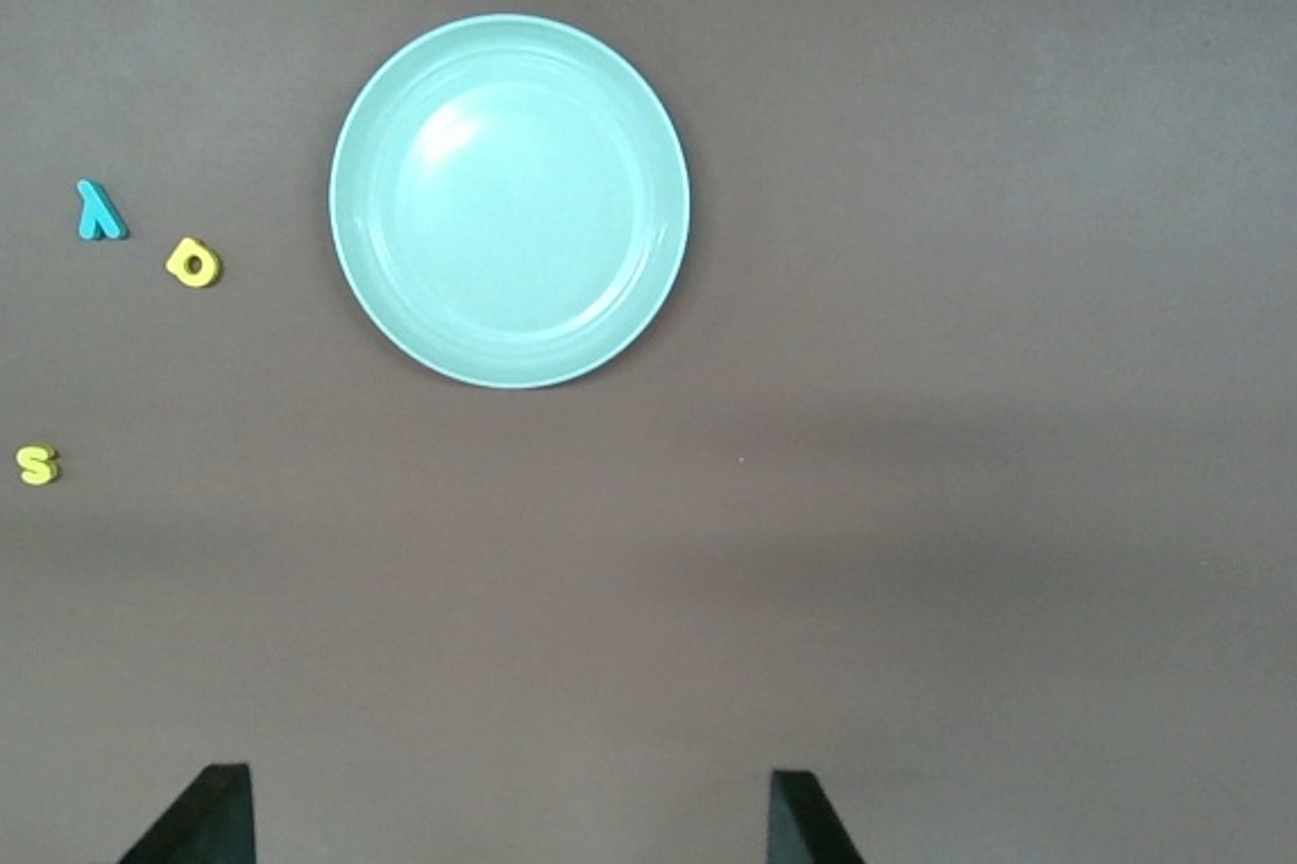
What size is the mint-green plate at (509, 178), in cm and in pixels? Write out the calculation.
Real size ≈ 20.0 cm
Edges: (509, 17), (509, 386)
Size in the image = 386 − 17 = 369 px
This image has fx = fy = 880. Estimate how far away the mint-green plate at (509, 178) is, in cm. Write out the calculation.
Distance from the camera = focal length × real size / size in the image = 880 × 20.0 / 369 = 47.7 cm
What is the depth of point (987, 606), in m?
0.58
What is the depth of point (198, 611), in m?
0.58
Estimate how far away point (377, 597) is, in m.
0.58
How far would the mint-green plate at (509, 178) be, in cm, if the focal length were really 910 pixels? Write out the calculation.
Distance from the camera = focal length × real size / size in the image = 910 × 20.0 / 369 = 49.3 cm
